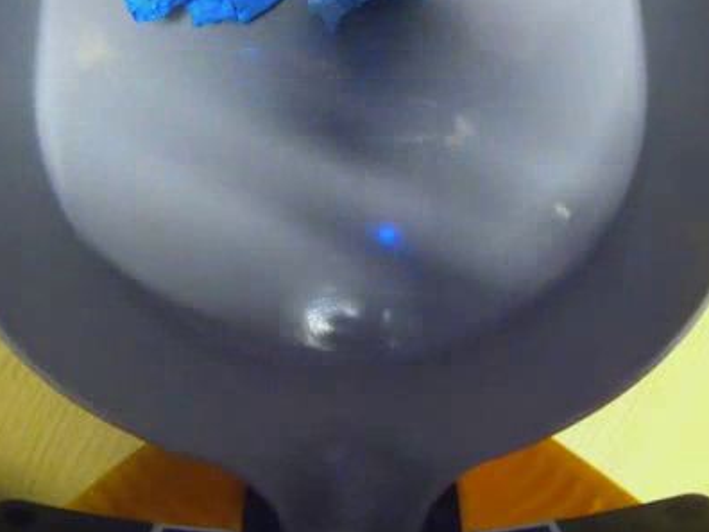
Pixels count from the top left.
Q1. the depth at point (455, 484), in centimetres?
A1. Roughly 10.1 centimetres.

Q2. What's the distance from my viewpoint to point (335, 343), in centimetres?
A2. Roughly 14.8 centimetres from the viewpoint.

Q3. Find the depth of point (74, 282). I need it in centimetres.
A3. Approximately 13.2 centimetres.

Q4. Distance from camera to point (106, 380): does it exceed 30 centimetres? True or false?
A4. false

